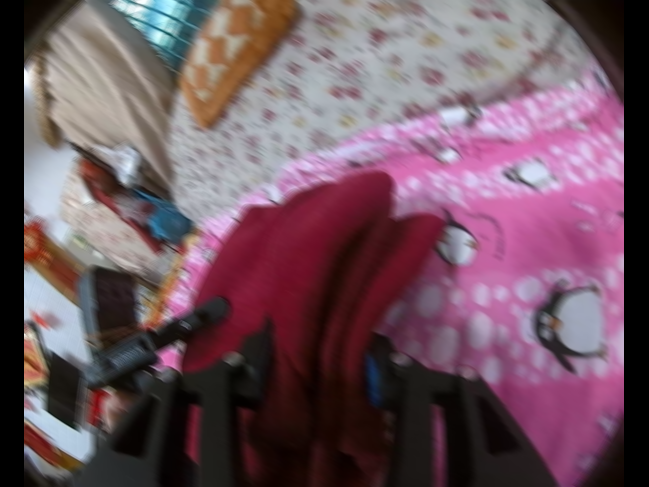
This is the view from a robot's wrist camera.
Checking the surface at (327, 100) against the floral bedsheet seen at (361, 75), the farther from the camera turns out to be the surface at (327, 100).
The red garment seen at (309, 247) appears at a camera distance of 0.098m.
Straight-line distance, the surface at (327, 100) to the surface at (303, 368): 0.356m.
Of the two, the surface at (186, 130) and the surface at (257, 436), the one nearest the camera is the surface at (257, 436).
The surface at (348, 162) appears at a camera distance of 0.286m.
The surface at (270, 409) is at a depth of 0.071m.
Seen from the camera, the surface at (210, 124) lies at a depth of 0.470m.
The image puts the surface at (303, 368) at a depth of 0.083m.
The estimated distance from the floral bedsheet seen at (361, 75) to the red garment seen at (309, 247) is 0.300m.
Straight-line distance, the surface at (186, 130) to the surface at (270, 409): 0.735m.
